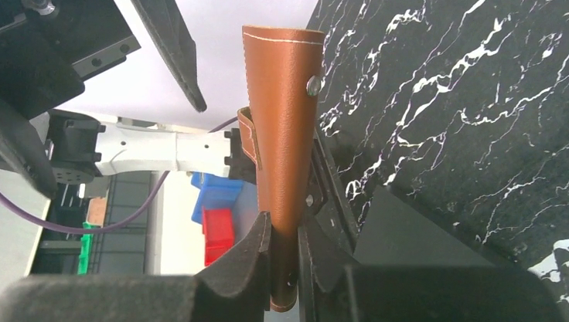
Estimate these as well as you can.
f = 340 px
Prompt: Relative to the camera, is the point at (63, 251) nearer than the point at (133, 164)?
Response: No

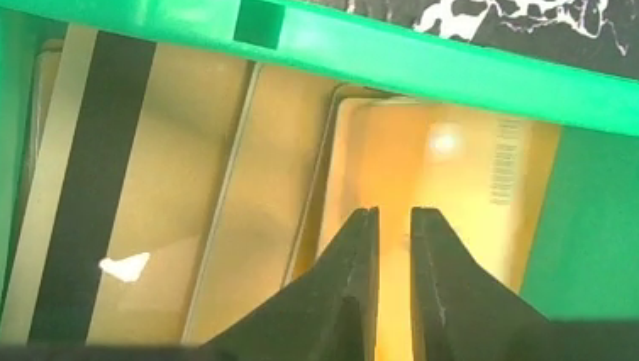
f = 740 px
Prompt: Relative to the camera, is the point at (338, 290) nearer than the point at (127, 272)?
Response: Yes

